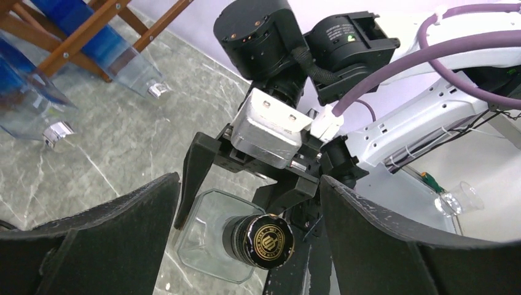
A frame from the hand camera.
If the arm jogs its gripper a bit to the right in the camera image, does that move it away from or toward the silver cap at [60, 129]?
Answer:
away from
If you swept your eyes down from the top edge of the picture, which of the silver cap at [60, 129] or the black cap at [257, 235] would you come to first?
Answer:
the silver cap
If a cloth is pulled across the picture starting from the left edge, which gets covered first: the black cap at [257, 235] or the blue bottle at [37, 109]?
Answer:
the blue bottle
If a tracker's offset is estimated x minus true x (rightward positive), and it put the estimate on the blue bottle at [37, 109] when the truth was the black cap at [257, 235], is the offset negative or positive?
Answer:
negative
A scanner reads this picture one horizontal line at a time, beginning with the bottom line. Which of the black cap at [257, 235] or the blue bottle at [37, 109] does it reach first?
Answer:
the black cap
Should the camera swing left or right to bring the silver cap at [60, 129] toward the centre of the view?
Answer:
left
